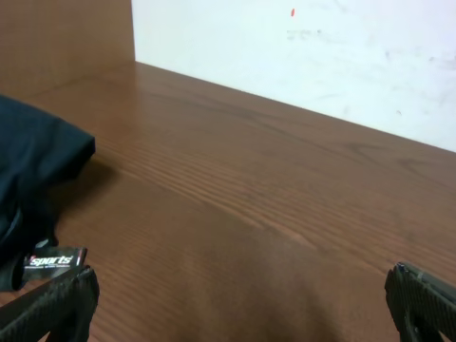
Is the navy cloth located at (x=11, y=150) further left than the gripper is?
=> yep
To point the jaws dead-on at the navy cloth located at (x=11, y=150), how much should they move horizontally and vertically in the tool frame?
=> left: 197 mm, down: 26 mm
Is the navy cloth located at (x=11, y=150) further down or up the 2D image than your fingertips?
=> up
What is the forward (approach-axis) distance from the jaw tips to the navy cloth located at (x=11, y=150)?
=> 170 mm
